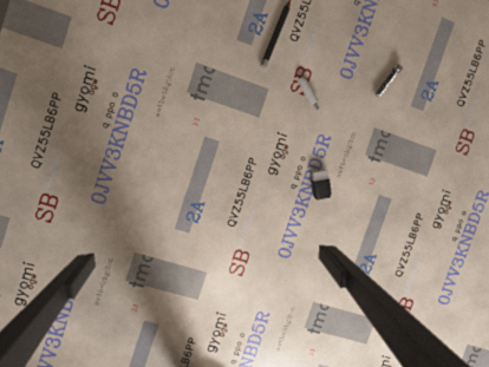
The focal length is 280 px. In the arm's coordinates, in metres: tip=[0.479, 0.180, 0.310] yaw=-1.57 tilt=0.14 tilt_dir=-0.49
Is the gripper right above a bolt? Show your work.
Bolt: pixel (389, 79)
Spot straight below the gripper: (192, 172)
Offset right in the image ~ 0.284 m
Offset up in the image ~ 0.127 m
Image right, in the arm's axes = (cos(yaw), sin(yaw)) = (cos(-1.57), sin(-1.57)) = (0.001, -1.000)
Image up, in the arm's axes = (-sin(yaw), cos(yaw)) = (1.000, 0.001)
Move = offset right * image right + offset up * image up = 0.284 * (0.001, -1.000) + 0.127 * (1.000, 0.001) = (0.127, -0.284) m
New position = tip + move = (0.479, 0.180) + (0.127, -0.284) = (0.606, -0.104) m
Length of the move = sqrt(0.127**2 + (-0.284)**2) = 0.311 m
Lined up (within 0.02 m)? 0.311 >= 0.02, so no
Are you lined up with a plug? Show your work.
Plug: pixel (320, 184)
Spot straight below the gripper: (192, 172)
Offset right in the image ~ 0.180 m
Offset up in the image ~ -0.021 m
Image right, in the arm's axes = (cos(yaw), sin(yaw)) = (cos(-1.57), sin(-1.57)) = (0.001, -1.000)
Image up, in the arm's axes = (-sin(yaw), cos(yaw)) = (1.000, 0.001)
Move = offset right * image right + offset up * image up = 0.180 * (0.001, -1.000) + (-0.021) * (1.000, 0.001) = (-0.021, -0.180) m
New position = tip + move = (0.479, 0.180) + (-0.021, -0.180) = (0.458, 0.000) m
Length of the move = sqrt((-0.021)**2 + (-0.180)**2) = 0.181 m
Lined up (within 0.02 m)? 0.181 >= 0.02, so no
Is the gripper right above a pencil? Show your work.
Pencil: pixel (275, 34)
Spot straight below the gripper: (192, 172)
Offset right in the image ~ 0.117 m
Offset up in the image ~ 0.187 m
Image right, in the arm's axes = (cos(yaw), sin(yaw)) = (cos(-1.57), sin(-1.57)) = (0.001, -1.000)
Image up, in the arm's axes = (-sin(yaw), cos(yaw)) = (1.000, 0.001)
Move = offset right * image right + offset up * image up = 0.117 * (0.001, -1.000) + 0.187 * (1.000, 0.001) = (0.187, -0.117) m
New position = tip + move = (0.479, 0.180) + (0.187, -0.117) = (0.666, 0.063) m
Length of the move = sqrt(0.187**2 + (-0.117)**2) = 0.221 m
Lined up (within 0.02 m)? 0.221 >= 0.02, so no
